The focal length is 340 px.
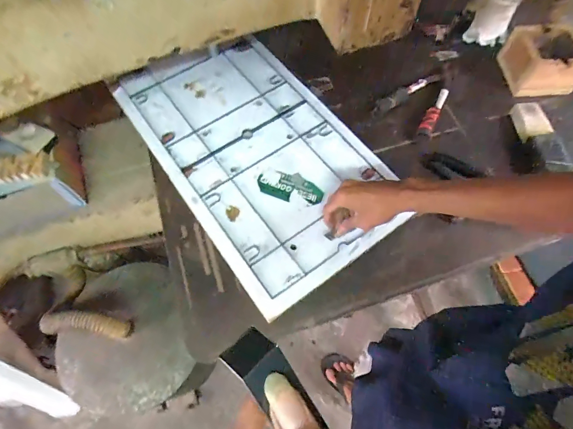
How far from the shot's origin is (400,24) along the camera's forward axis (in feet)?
1.72

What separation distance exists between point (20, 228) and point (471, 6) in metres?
1.10

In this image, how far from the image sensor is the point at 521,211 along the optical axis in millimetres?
413

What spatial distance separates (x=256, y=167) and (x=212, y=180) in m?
0.09

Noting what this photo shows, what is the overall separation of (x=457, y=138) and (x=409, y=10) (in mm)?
280

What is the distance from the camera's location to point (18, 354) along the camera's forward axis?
3.710 feet

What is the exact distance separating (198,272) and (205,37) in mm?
379

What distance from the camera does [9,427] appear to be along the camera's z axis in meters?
1.11

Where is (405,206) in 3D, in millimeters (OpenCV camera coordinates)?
(165, -11, 474)

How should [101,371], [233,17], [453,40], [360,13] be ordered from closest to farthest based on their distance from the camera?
[360,13]
[233,17]
[453,40]
[101,371]

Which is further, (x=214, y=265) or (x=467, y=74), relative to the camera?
(x=467, y=74)

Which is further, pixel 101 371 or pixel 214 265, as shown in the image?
pixel 101 371

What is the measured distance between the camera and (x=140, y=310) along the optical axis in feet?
3.00

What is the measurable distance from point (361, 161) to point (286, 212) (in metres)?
0.17

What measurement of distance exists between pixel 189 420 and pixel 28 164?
0.95 metres

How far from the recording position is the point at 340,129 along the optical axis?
67.8 centimetres

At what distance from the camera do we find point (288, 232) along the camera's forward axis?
0.59m

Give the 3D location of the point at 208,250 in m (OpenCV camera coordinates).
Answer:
(-0.135, 0.062, 0.590)

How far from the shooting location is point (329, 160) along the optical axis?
25.46 inches

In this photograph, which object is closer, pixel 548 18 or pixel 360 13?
pixel 360 13

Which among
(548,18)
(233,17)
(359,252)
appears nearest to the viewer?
(359,252)

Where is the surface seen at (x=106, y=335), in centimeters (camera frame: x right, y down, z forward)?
(-44.8, 30.3, 85.3)

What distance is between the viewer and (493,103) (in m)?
0.73
